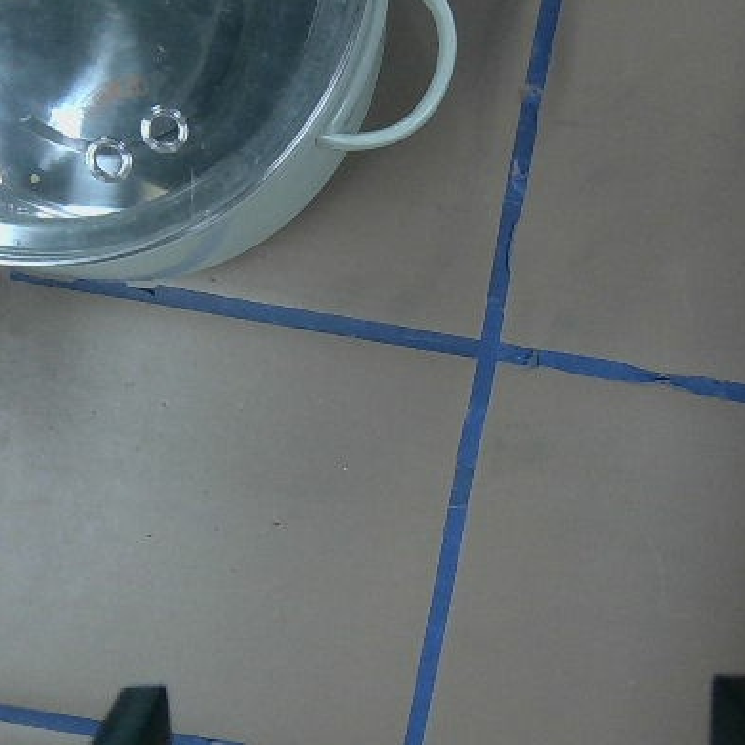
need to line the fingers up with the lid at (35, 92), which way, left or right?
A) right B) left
B

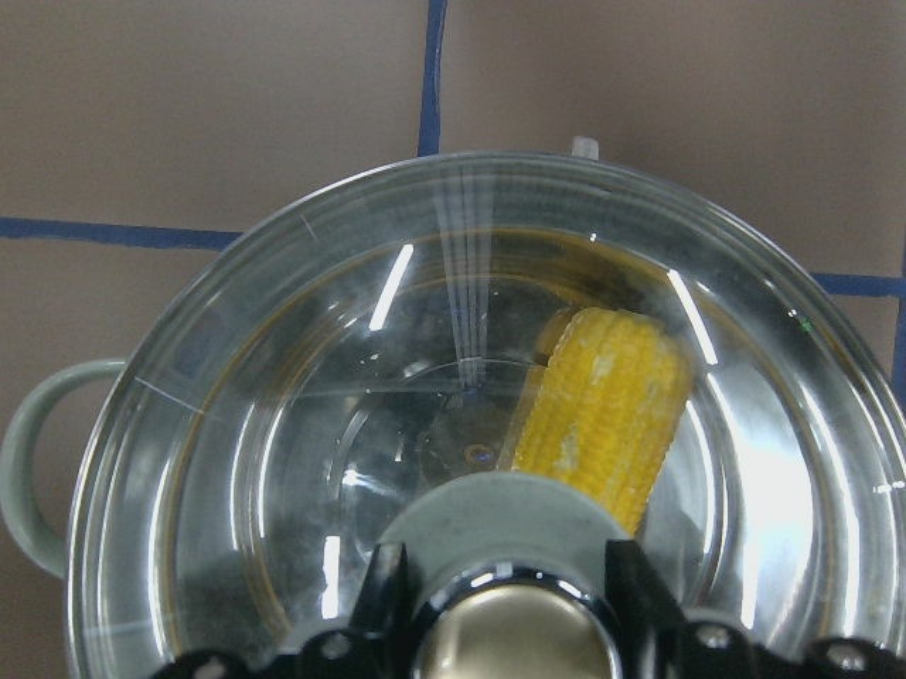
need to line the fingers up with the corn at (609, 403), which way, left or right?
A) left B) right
B

